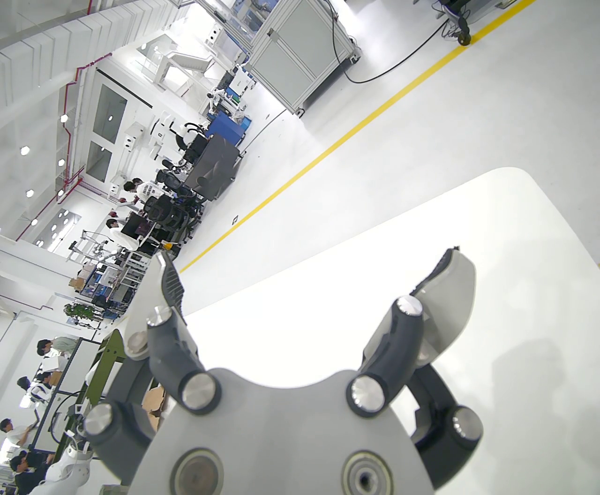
> Estimate the camera's range to the spot at [273, 166].
282 cm
> depth from camera for the spot at [342, 125]
201 cm
> Compute the depth of the spot at [130, 396] in camera coordinates.
7 cm
> How far do you reckon the spot at [130, 396] is from the spot at [342, 125]?
227 cm
> is the spot at [481, 383] more distant from the lens than the spot at [318, 151]
Write 1 for yes and 0 for no.
0
> Is the spot at [400, 33] further away from the camera than the spot at [504, 359]? Write 1 for yes and 0 for no.
1
